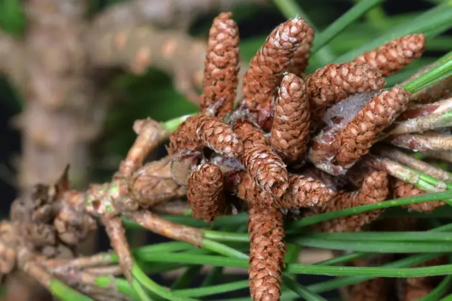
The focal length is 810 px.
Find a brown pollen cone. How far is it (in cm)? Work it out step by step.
Position in the image: (221, 65)
Opposite edges: (217, 115), (225, 12)
Apparent size = sqrt((225 - 217)^2 + (115 - 12)^2) = 103 px
Actual size: about 1.4 cm
Depth = focal length * actual size / apparent size = 810 * 1.4 / 103 = 11.0 cm
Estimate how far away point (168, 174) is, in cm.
11.6
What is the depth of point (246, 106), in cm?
11.0
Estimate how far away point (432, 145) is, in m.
0.10
